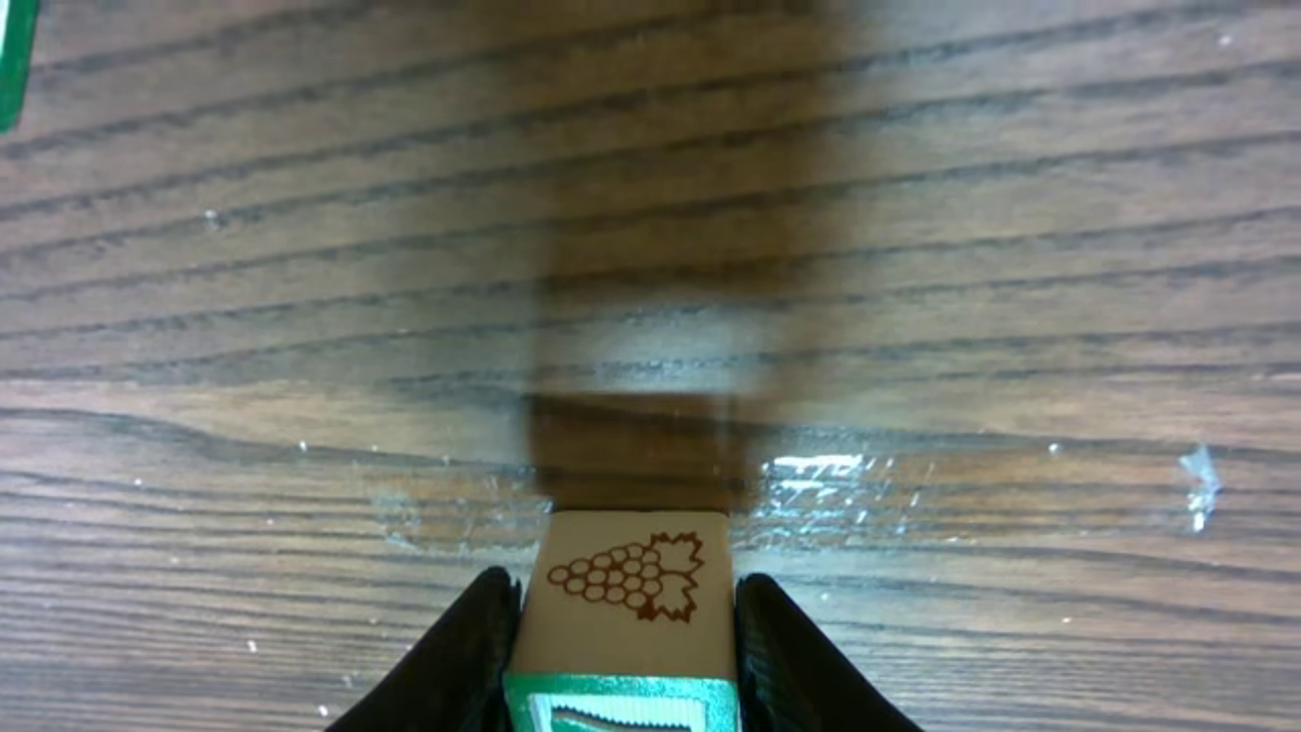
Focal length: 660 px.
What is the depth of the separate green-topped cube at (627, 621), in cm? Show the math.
True size ~ 2.8 cm
Edges: (521, 621), (730, 621)
Size in the image = 730 - 521 = 209 px
Distance from the camera = focal length * true size / size in the image = 660 * 2.8 / 209 = 8.8 cm
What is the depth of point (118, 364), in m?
0.10
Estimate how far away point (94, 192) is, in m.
0.09
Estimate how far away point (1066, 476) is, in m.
0.10
